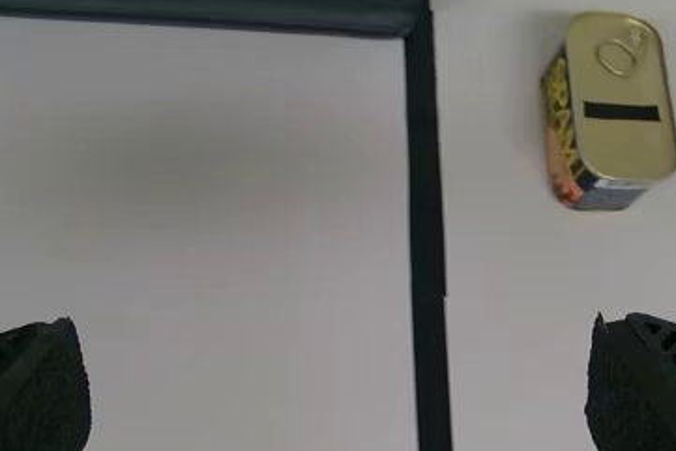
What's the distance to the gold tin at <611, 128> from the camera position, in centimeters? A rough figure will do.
39 centimeters
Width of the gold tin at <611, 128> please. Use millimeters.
65 millimeters
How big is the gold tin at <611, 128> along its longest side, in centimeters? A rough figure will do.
11 centimeters
